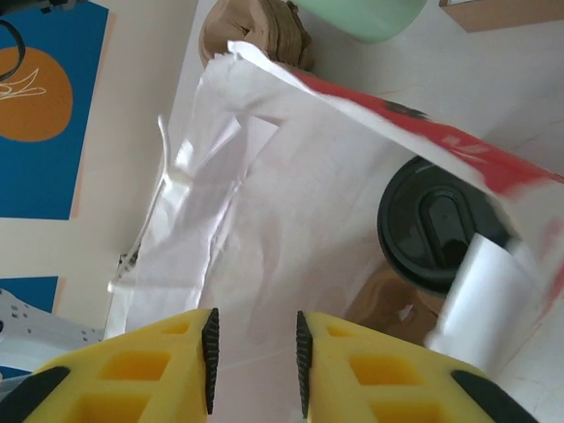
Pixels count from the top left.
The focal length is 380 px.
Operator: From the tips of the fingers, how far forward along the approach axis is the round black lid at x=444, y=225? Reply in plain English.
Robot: Moving straight along its axis, the tool tip reaches the level of the round black lid at x=444, y=225 after 10.8 cm.
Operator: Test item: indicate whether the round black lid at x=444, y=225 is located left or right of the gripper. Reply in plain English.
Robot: In the photo, the round black lid at x=444, y=225 is found to the right of the gripper.
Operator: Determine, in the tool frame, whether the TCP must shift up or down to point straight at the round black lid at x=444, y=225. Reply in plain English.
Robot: In gripper coordinates, pointing straight at the round black lid at x=444, y=225 requires the gripper to move down.
